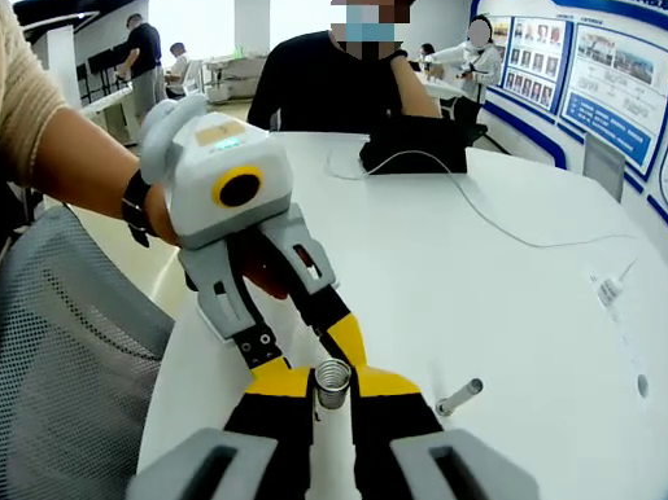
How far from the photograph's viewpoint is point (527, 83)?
6.863 ft

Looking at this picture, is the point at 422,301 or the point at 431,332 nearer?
the point at 431,332

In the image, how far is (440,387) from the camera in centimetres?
20.6

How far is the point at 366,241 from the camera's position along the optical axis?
34.6 cm

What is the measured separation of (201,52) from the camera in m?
3.184

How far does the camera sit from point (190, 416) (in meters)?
0.173

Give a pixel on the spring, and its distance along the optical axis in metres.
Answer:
(331, 382), 0.119 metres

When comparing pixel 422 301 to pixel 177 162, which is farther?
pixel 422 301

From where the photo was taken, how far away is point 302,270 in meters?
0.169

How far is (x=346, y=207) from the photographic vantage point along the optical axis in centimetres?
39.9

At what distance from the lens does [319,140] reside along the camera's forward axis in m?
0.604

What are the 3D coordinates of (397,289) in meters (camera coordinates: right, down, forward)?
(0.069, 0.043, 0.289)

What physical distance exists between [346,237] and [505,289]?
0.215 metres

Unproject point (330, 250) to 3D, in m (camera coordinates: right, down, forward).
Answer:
(-0.005, 0.001, 0.330)

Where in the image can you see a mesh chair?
[70,372]

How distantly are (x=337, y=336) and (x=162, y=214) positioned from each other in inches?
6.04

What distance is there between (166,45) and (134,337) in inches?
199.97

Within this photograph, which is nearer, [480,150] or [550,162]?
[480,150]

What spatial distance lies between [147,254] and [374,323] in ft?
5.297
